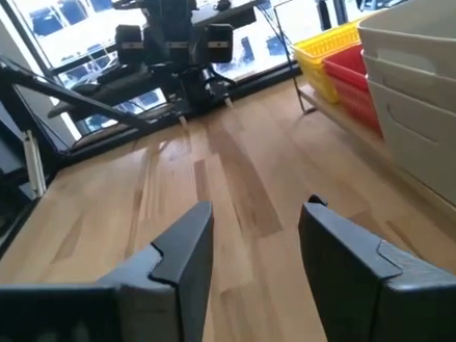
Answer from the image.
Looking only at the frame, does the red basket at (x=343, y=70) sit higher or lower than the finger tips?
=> higher
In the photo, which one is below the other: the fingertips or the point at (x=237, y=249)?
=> the point at (x=237, y=249)
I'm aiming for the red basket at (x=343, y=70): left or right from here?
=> right
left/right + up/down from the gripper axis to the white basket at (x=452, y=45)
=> right: 11.3 cm, up: 4.8 cm
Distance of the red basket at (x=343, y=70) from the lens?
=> approximately 37.0 cm
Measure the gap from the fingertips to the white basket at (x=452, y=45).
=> approximately 15.6 cm
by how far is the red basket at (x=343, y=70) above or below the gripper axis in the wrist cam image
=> up: 1.4 cm
